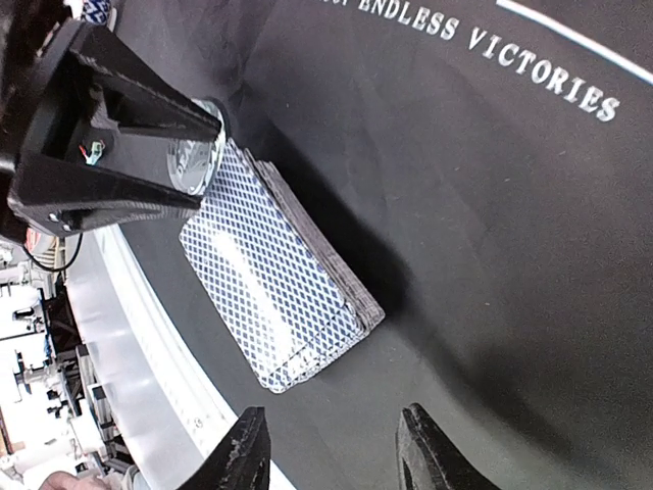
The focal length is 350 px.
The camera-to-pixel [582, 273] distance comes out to eighty-two millimetres.
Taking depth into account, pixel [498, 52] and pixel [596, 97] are thirty-four millimetres apart.
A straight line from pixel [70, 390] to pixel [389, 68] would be three thousand five hundred eighty-nine millimetres long.
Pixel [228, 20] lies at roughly one hundred seventy-two millimetres from the camera.
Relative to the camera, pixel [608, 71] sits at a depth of sixty-eight millimetres.
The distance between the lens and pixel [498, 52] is eighty-nine millimetres.
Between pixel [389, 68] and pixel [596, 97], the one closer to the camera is pixel [596, 97].
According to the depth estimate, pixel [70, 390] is two thousand three hundred eighty-nine millimetres from the camera.
